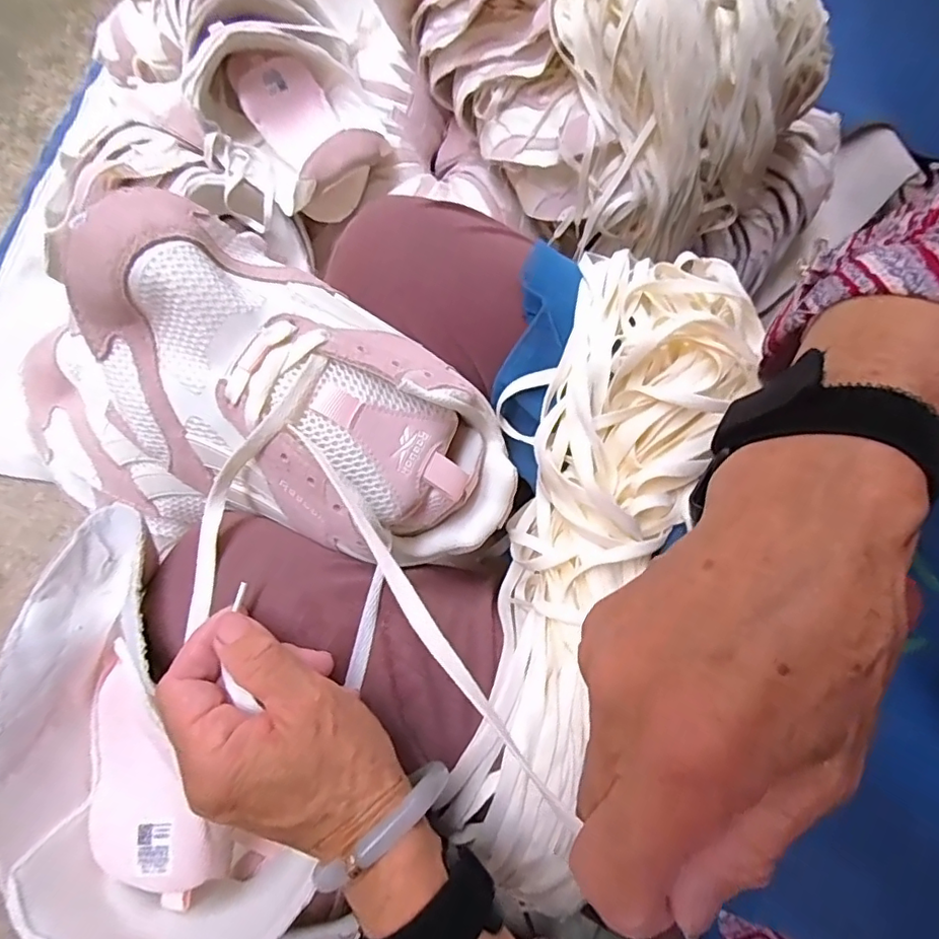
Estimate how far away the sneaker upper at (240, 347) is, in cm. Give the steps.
Edges: (63, 237), (506, 520)
Actual size ≈ 26.8 cm
Apparent size = √((506 - 63)² + (520 - 237)²) = 526 px
Focal length ≈ 570 px
Depth = focal length · actual size / apparent size = 570 · 26.8 / 526 = 29.0 cm
